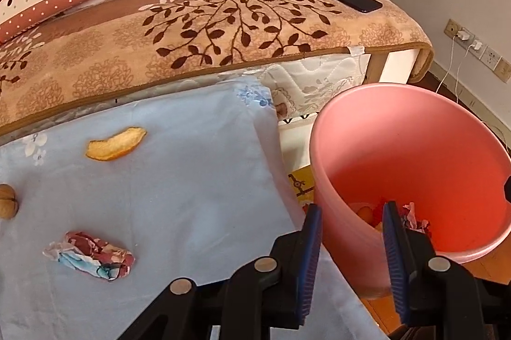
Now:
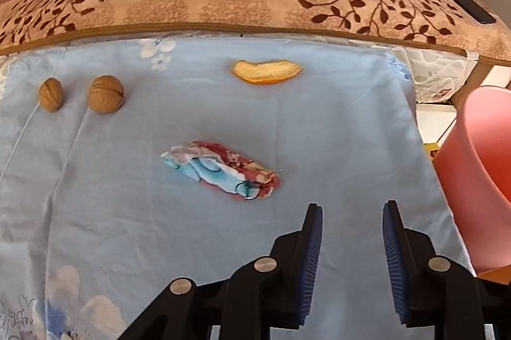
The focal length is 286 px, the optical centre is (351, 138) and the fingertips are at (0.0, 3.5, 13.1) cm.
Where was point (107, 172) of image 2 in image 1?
[20, 272]
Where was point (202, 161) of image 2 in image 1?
[68, 254]
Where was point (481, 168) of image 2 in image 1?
[341, 193]
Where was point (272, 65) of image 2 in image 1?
[121, 136]
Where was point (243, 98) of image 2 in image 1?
[102, 177]
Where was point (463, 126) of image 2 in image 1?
[316, 147]
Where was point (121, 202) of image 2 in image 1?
[34, 297]
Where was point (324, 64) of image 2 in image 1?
[170, 119]
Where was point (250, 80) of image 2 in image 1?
[103, 158]
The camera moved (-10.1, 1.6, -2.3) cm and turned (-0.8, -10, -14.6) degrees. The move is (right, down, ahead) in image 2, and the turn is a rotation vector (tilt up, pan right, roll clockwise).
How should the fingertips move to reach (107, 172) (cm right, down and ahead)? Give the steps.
In image 1: (20, 272)
Lens distortion: too large to triangulate
Depth by eye: about 16.5 cm
Right of the camera: about -19.6 cm
Down from the camera: about 2.7 cm
Offset = (right, down, depth) - fingertips = (-19.6, 2.7, 16.5) - (0.0, 3.5, 13.1) = (-19.6, -0.8, 3.4) cm
Between the fingers? no
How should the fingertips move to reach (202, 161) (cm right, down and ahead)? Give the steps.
In image 1: (68, 254)
Lens distortion: too large to triangulate
Depth by eye: about 18.1 cm
Right of the camera: about -10.5 cm
Down from the camera: about 1.6 cm
Offset = (right, down, depth) - fingertips = (-10.5, 1.6, 18.1) - (0.0, 3.5, 13.1) = (-10.5, -1.9, 5.0) cm
Between the fingers? no
